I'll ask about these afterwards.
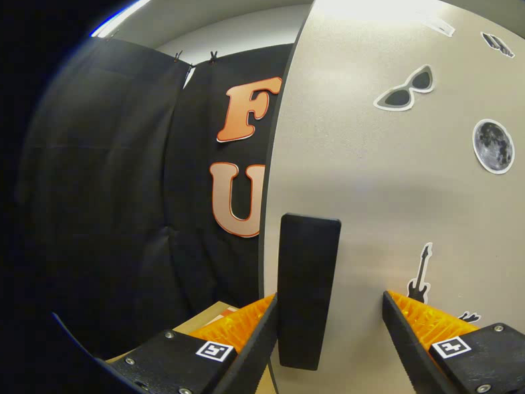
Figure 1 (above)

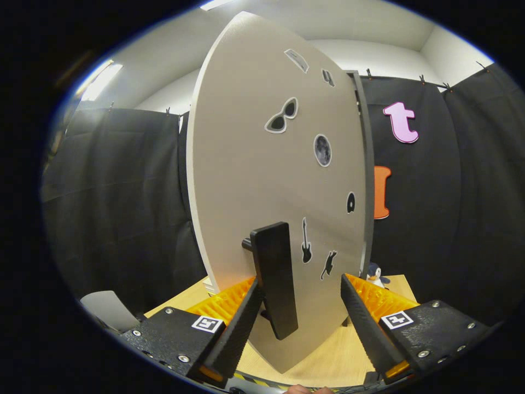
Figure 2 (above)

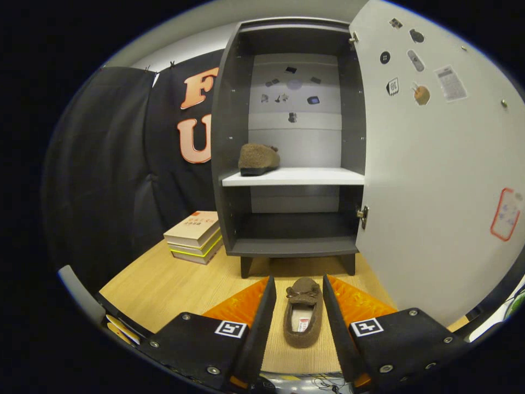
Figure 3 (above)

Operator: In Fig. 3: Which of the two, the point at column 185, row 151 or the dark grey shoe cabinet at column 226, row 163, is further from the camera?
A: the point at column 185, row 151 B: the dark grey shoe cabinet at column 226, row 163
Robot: A
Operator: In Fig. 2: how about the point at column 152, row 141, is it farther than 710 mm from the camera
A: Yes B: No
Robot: A
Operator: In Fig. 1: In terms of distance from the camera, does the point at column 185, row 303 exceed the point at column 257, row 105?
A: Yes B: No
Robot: A
